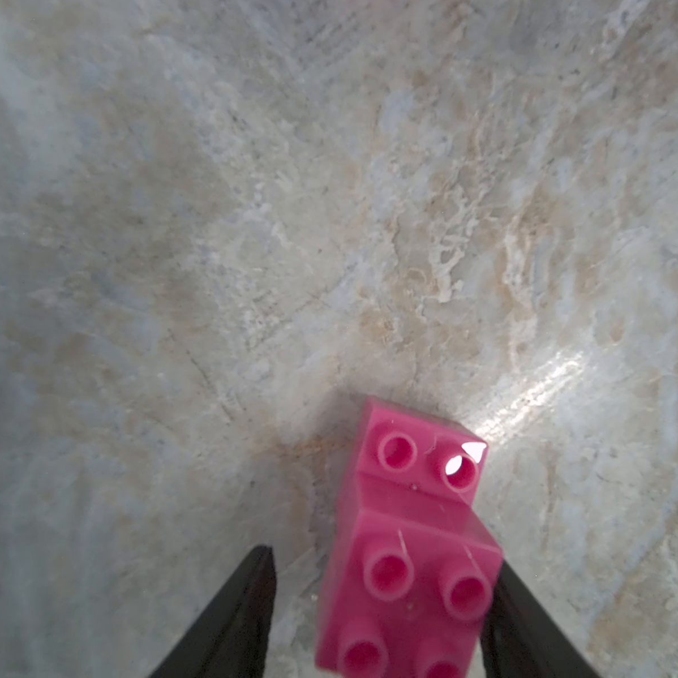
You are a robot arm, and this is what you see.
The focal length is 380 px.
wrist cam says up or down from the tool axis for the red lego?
Up.
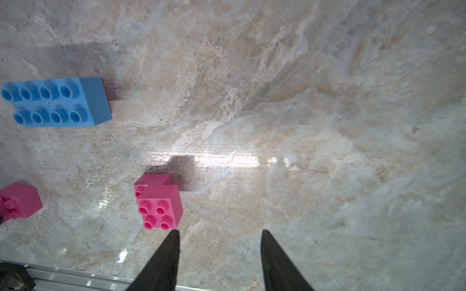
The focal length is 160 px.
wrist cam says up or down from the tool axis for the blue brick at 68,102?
Up.
